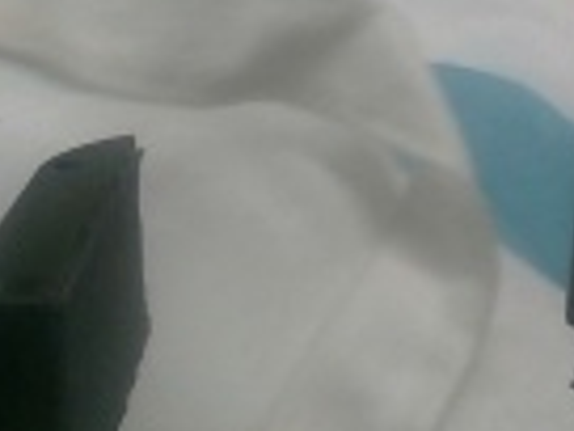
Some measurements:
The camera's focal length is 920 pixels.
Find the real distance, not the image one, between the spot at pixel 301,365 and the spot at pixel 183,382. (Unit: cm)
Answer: 2.0 cm
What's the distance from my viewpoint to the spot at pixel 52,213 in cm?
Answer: 8.5 cm
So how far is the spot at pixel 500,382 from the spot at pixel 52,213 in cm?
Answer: 10.3 cm
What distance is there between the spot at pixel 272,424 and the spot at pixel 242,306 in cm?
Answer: 2.4 cm
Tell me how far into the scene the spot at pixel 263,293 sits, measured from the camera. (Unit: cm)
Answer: 16.6 cm
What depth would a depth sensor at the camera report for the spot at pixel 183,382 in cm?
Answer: 15.6 cm
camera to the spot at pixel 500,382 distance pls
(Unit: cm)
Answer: 16.4 cm
